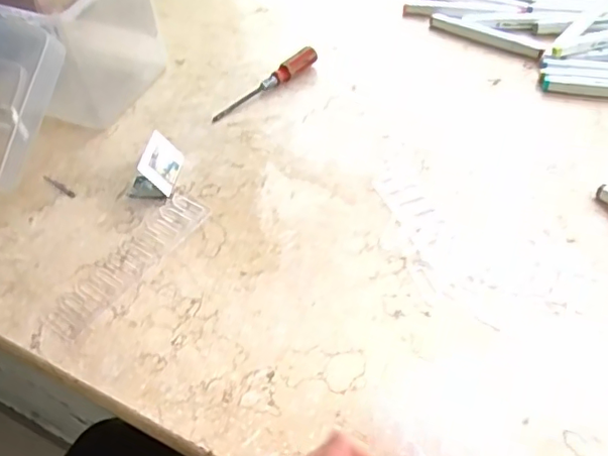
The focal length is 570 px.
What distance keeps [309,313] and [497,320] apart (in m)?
0.155

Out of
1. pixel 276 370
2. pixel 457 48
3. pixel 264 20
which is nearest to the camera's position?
pixel 276 370

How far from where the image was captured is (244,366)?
17.90 inches

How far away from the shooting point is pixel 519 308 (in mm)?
474

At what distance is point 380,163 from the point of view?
595 millimetres

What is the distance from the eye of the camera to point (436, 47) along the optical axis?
28.20 inches

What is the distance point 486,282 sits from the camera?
49.0 cm

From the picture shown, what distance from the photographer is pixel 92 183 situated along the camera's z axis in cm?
59.8

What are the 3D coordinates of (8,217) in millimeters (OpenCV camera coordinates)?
(-294, -11, 568)

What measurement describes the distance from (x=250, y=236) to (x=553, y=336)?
0.275m

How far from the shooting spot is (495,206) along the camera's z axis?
1.786 ft

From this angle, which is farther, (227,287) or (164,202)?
(164,202)

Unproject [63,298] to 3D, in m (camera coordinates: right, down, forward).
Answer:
(-0.214, 0.062, 0.506)

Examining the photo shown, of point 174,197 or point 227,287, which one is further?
point 174,197

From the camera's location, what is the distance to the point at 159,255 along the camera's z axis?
1.741 feet

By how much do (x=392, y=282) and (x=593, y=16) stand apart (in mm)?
462

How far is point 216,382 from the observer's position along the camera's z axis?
447 mm

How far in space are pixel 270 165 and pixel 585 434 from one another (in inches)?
14.63

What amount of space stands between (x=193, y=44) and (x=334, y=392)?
1.696 ft

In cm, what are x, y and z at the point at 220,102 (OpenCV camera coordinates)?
(-9.8, -14.8, 67.1)

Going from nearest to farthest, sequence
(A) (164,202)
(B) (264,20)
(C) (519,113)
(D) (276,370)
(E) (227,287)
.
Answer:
(D) (276,370) → (E) (227,287) → (A) (164,202) → (C) (519,113) → (B) (264,20)

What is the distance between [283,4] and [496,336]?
0.562m

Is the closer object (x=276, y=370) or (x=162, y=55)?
(x=276, y=370)
